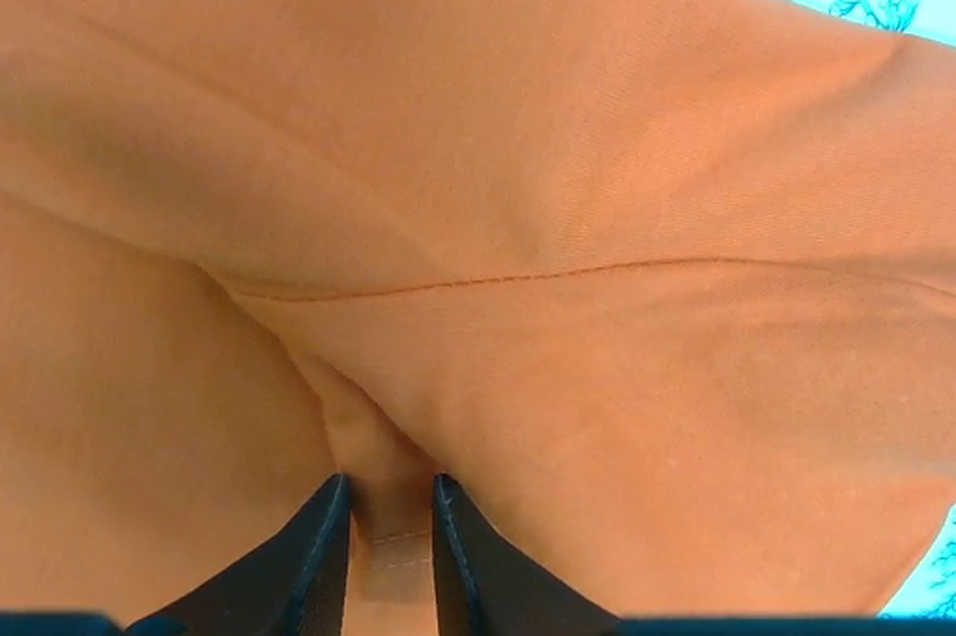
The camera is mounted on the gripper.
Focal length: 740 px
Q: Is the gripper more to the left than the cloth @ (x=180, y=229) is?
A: No.
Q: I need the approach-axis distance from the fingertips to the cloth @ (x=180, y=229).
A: Approx. 0.018 meters.
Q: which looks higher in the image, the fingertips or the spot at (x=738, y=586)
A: The fingertips.
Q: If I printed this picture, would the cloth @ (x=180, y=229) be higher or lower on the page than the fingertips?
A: Higher.
